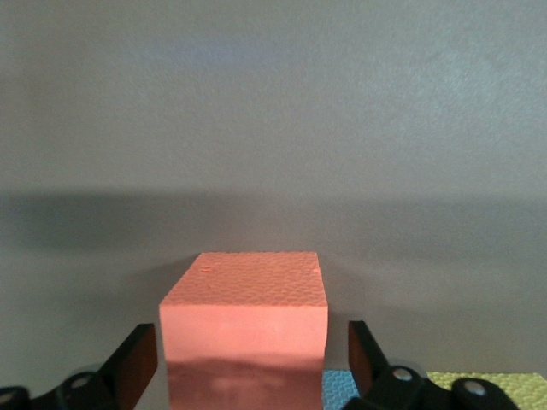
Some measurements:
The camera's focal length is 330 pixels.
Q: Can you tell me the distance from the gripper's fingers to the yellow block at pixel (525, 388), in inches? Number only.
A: 5.8
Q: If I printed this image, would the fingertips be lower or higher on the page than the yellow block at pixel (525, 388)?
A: Higher
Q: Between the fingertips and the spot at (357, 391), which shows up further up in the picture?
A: The fingertips
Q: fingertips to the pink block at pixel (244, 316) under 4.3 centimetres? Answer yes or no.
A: No
